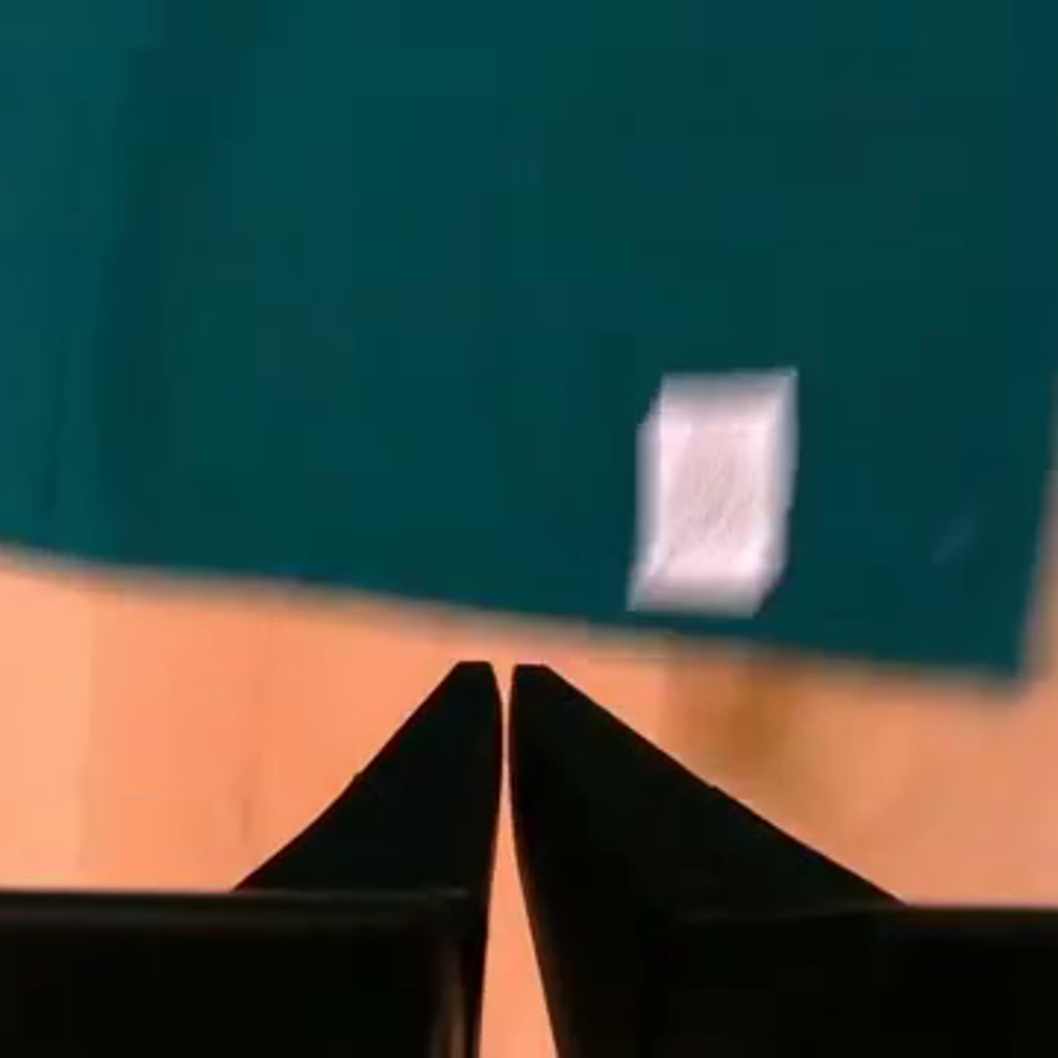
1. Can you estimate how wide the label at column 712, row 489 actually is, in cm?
2.9 cm
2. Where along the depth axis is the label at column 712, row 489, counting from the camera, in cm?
19.1 cm
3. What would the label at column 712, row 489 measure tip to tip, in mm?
48 mm
